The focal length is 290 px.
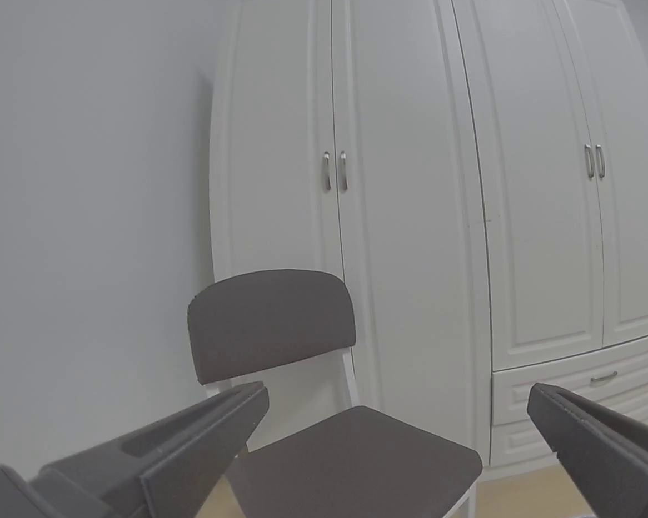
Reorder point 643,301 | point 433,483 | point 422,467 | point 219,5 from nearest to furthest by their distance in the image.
point 433,483, point 422,467, point 643,301, point 219,5

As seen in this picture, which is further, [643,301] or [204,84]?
[204,84]

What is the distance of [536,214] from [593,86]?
52.3 cm

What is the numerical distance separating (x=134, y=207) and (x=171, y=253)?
8.50 inches

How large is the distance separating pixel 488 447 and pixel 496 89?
112.4 cm

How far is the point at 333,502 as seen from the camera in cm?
38.9

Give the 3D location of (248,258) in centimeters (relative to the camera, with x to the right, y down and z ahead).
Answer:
(-22.0, -0.1, 84.8)

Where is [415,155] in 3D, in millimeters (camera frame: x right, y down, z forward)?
(242, -284, 728)

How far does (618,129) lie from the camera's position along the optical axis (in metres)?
0.562

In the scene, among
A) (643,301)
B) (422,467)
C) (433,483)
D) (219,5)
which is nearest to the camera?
(433,483)

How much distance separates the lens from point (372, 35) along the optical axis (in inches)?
28.92

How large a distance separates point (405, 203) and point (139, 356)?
89.8 centimetres

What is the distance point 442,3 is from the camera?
26.57 inches

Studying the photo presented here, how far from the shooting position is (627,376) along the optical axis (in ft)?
1.905

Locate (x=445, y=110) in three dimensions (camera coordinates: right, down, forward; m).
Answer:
(0.327, -0.422, 0.700)

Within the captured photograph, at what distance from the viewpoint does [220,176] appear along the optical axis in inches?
33.74

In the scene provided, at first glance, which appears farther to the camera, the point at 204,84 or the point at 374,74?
the point at 204,84

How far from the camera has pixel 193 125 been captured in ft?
3.636

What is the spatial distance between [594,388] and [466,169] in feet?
2.721

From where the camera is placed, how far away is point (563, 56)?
23.30 inches

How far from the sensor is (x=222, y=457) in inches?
2.92

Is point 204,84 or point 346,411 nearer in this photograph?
point 346,411

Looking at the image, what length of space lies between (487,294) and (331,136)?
623 millimetres
